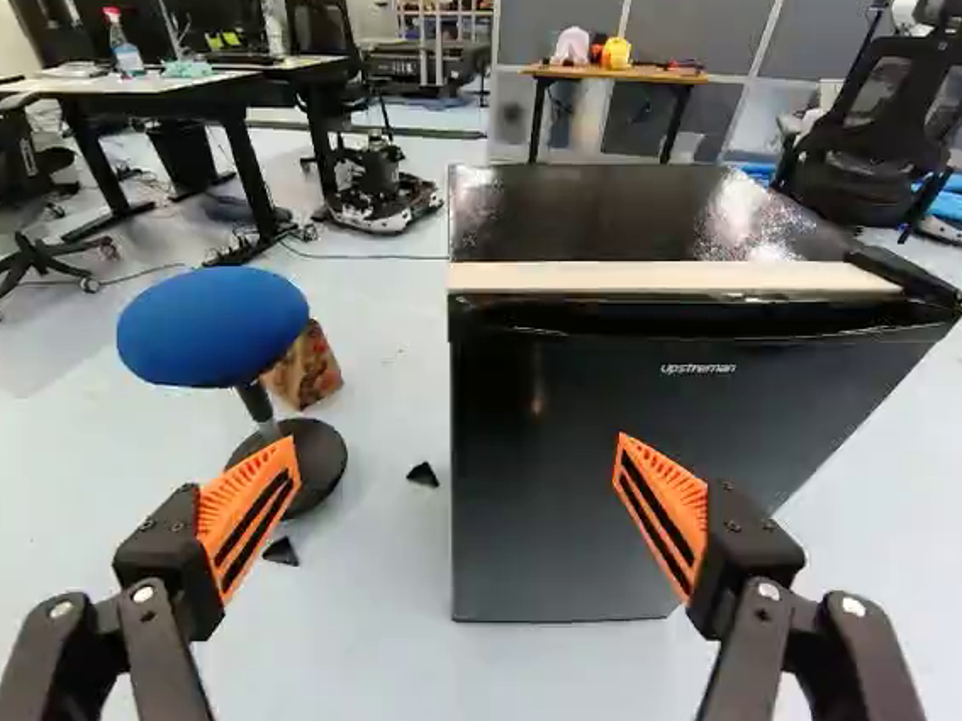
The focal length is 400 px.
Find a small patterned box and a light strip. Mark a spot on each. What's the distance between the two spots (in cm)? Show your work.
Small patterned box: pixel (304, 370), depth ~ 119.9 cm
Light strip: pixel (674, 275), depth ~ 37.7 cm
Gap across the image ~ 65.7 cm
Depth gap = 119.9 - 37.7 = 82.2 cm
Straight-line distance = sqrt(gap across the image**2 + depth gap**2) = sqrt(65.7**2 + 82.2**2) = 105.2 cm
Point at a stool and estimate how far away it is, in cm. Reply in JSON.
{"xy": [211, 328], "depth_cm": 64.1}
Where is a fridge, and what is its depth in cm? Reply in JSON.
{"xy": [547, 479], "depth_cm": 49.0}
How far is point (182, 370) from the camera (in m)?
0.606
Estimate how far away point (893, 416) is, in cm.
124.8
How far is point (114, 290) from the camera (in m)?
1.849
